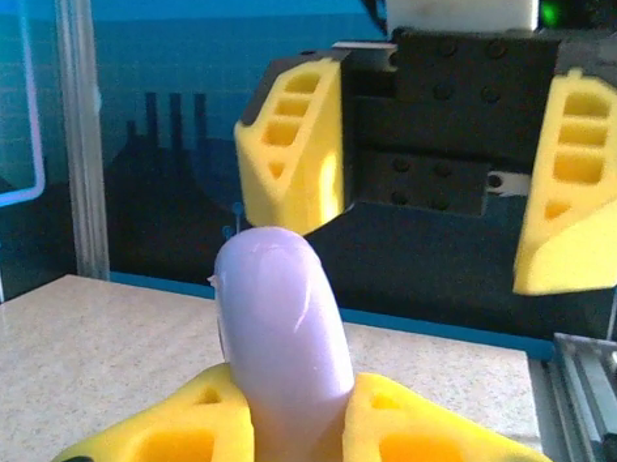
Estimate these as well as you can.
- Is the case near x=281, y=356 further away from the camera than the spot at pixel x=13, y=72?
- no
